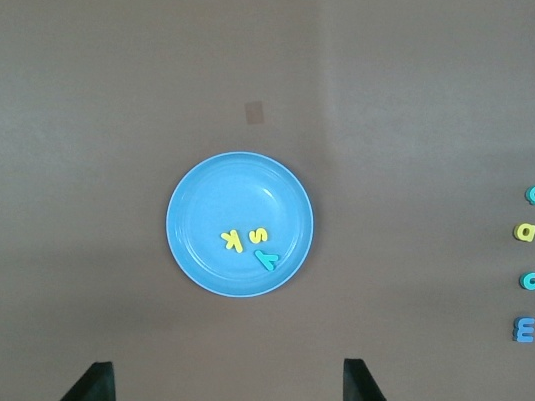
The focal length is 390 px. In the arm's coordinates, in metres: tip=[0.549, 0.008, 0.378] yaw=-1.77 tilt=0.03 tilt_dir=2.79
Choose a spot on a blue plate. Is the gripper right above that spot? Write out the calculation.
Blue plate: pixel (239, 222)
Spot straight below the gripper: (249, 235)
Gap right in the image: about -0.013 m
Gap up in the image: about 0.019 m
Image right, in the arm's axes = (cos(yaw), sin(yaw)) = (cos(-1.77), sin(-1.77)) = (-0.198, -0.980)
Image up, in the arm's axes = (-sin(yaw), cos(yaw)) = (0.980, -0.198)
Move = gap right * image right + gap up * image up = -0.013 * (-0.198, -0.980) + 0.019 * (0.980, -0.198) = (0.021, 0.009) m
New position = tip + move = (0.549, 0.008) + (0.021, 0.009) = (0.570, 0.017) m
Distance to move = sqrt(0.021^2 + 0.009^2) = 0.023 m
Lined up (within 0.02 m)? 0.023 >= 0.02, so no
